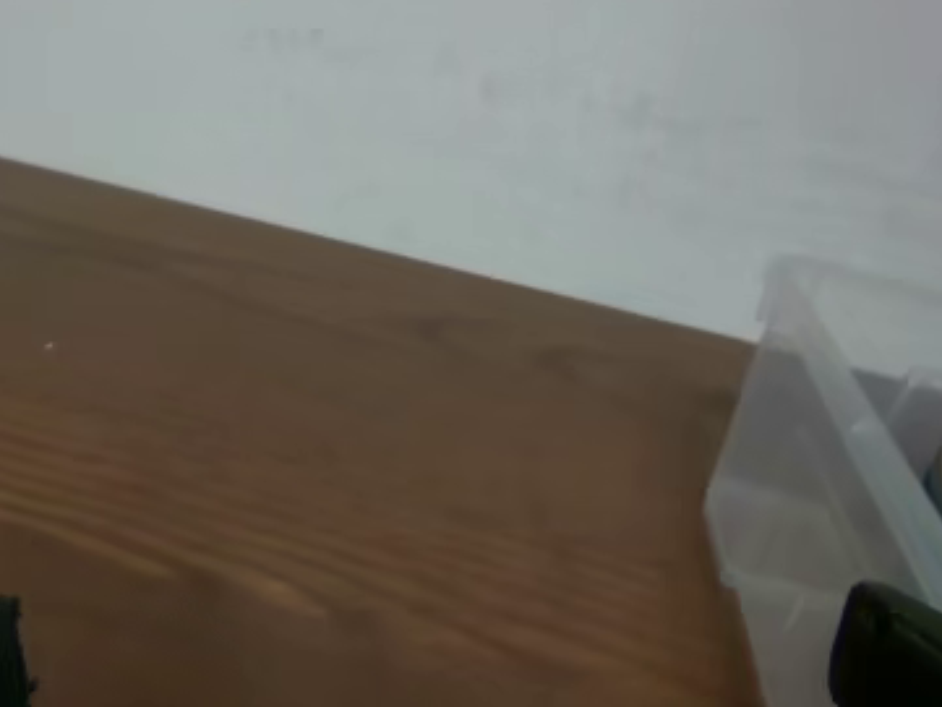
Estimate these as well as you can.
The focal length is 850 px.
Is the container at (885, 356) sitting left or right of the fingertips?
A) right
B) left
A) right
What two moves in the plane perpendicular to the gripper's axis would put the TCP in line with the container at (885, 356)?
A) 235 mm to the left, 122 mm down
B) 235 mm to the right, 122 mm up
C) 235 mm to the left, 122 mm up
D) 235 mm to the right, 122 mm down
D) 235 mm to the right, 122 mm down
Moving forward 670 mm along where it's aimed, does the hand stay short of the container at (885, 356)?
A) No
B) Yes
A) No
